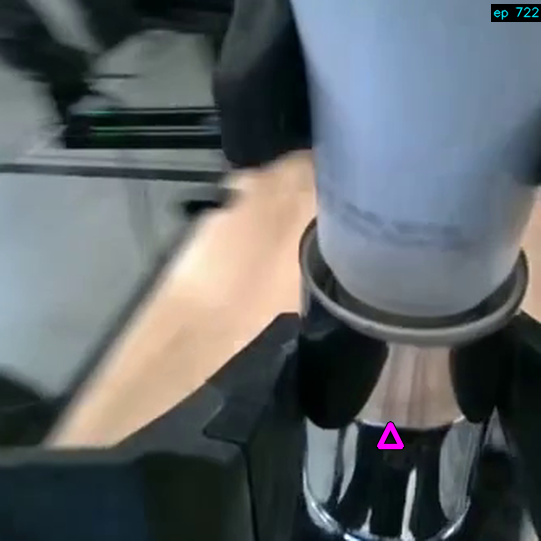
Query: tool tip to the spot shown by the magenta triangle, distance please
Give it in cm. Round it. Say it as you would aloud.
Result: two centimetres
